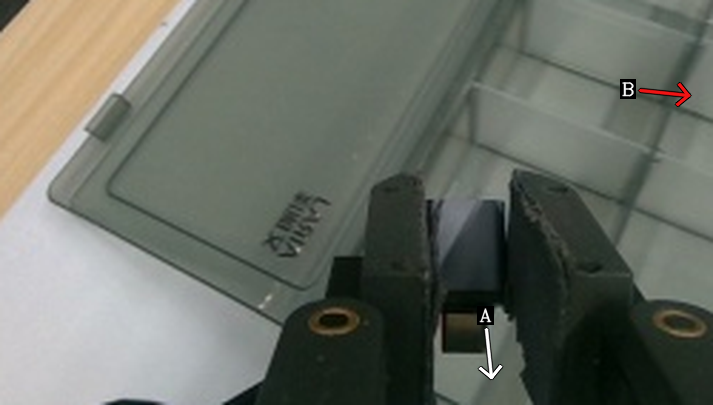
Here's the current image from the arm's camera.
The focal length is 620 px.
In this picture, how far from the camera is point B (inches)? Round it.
9 inches.

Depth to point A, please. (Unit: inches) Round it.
8 inches.

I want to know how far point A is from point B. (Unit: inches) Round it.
5 inches.

